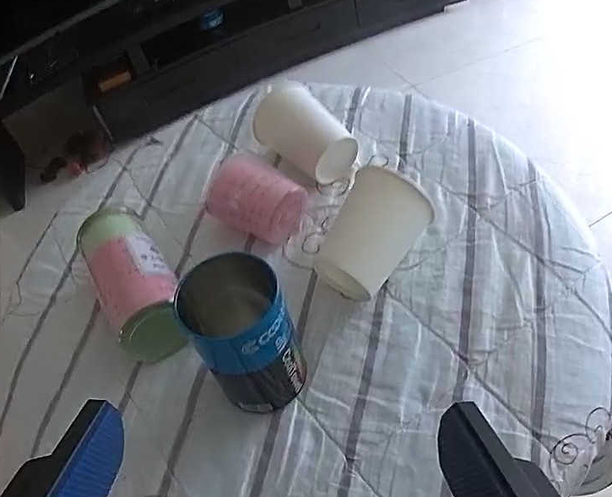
1. For this image, determine the depth of the small pink cup at (255,197). In cm, please. Round it.
~44 cm
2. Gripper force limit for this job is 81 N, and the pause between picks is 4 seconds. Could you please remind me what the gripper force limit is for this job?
The gripper force limit for this job is 81 N.
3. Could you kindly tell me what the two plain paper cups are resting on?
They are resting on the striped cloth that covers the table.
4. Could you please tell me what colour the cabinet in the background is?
Very dark brown or black
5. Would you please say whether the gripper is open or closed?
The gripper is open, with its two fingers well apart.
6. Could you estimate how far the point at (311,429) is from the camera (cm)? Round it.
~36 cm
